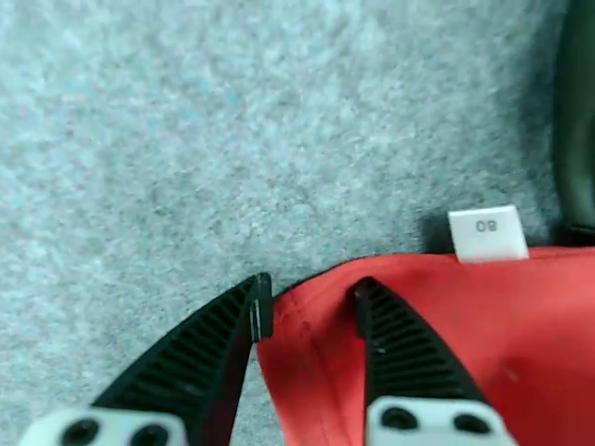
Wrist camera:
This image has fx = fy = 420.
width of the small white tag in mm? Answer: roughly 16 mm
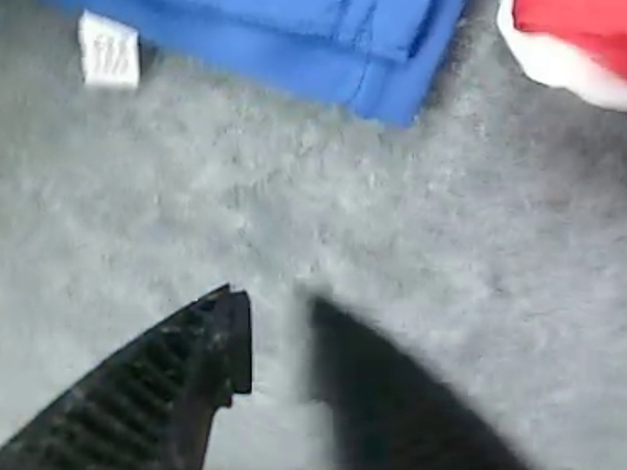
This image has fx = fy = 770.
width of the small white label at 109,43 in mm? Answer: roughly 14 mm
